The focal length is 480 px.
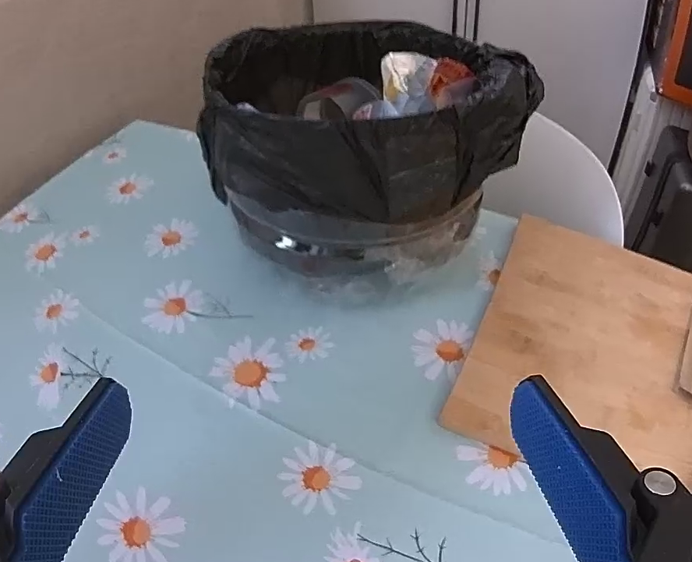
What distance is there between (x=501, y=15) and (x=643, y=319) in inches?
42.39

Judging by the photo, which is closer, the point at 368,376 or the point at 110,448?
the point at 110,448

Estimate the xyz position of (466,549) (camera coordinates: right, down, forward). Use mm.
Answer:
(81, 178, 275)

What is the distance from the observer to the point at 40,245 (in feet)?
1.587

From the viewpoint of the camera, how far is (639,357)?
0.350m

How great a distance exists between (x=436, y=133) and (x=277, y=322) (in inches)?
8.37

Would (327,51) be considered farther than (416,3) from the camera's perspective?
No

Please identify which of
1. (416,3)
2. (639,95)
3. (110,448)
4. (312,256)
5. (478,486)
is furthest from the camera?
(416,3)

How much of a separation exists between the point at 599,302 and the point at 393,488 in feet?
0.802

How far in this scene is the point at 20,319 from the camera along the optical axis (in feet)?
1.340

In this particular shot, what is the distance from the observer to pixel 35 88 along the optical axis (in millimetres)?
536

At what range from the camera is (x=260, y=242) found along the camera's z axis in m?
0.397

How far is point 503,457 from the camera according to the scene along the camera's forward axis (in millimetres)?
320

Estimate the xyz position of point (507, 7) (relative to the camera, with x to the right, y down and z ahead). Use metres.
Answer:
(0.454, -0.731, 1.101)

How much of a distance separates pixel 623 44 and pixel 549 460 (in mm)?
1330

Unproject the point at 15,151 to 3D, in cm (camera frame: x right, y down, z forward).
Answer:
(-46.4, -17.7, 54.3)

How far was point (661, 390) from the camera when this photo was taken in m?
0.325

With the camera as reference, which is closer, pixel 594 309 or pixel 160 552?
pixel 160 552

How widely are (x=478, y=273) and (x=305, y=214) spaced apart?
197 mm

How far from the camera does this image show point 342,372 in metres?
0.375

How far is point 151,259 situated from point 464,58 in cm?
36.3

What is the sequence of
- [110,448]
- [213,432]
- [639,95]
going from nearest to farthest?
[110,448]
[213,432]
[639,95]

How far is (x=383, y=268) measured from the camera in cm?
37.4
